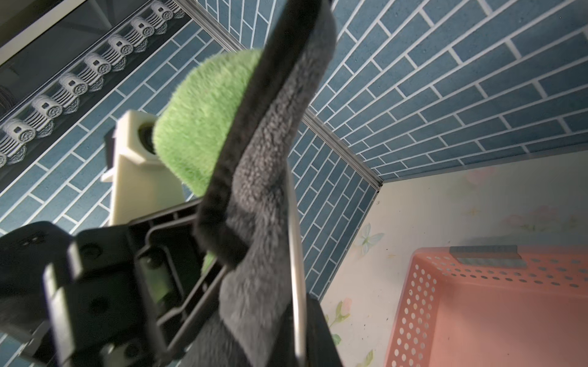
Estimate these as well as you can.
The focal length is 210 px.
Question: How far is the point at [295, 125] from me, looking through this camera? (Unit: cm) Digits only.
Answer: 6.9

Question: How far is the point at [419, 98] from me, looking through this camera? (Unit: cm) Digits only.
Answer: 46.3

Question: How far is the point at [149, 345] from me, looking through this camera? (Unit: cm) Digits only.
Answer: 10.0

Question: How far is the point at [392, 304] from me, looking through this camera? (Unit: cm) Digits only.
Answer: 45.0

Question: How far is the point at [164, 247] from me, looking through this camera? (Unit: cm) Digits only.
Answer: 10.7

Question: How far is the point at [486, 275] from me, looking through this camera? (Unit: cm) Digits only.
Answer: 31.9

